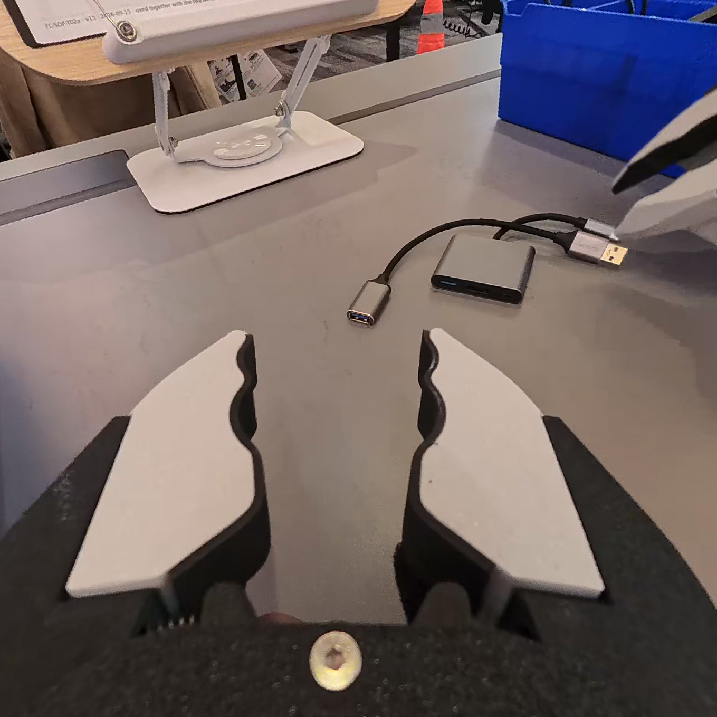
Does the point at (391, 212) appear closer to the camera than the point at (228, 70) in this picture? (yes/no)
yes
The point at (242, 323) or the point at (366, 661), farther from camera?
That's the point at (242, 323).
Compared with the point at (459, 3), is the point at (109, 465) closer to the camera? (yes/no)
yes
Estimate depth: the point at (226, 419).
I'd say 8.9 centimeters.
